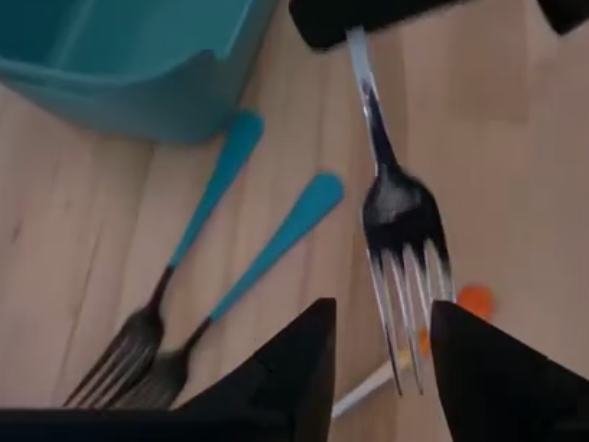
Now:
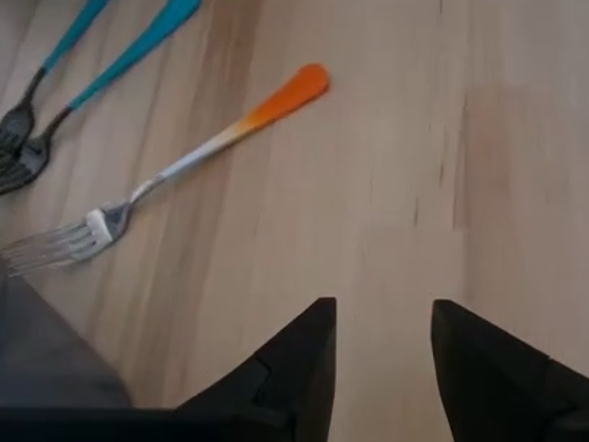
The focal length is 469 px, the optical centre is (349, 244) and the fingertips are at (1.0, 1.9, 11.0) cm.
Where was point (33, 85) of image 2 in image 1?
[161, 288]
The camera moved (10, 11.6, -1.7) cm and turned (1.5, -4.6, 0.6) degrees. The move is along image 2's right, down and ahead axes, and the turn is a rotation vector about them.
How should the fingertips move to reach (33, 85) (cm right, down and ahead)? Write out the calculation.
Match in image 1: (161, 288)
Lens distortion: small
Corrected for the turn = (161, 288) rotated by (-1.5, 4.6, -0.6) degrees = (203, 301)
Shift in y = 301 - 85 = 216 px
Pixels from centre = 301 - 244 = 57 px
Depth = (focal length * move down - pixels from centre * move ahead) / shift = (469 * 11.6 - 57 * (-1.7)) / 216 = (5440.4 - (-96.9)) / 216 = 5537.3 / 216 = 25.6 cm
Right of the camera ≈ -17.5 cm
Down from the camera ≈ -8.8 cm
From the fingertips = (right, down, depth) - fingertips = (-17.5, -8.8, 25.6) - (1.0, 1.9, 11.0) = (-18.5, -10.7, 14.6) cm
Would closing now pinch that exact spot? no
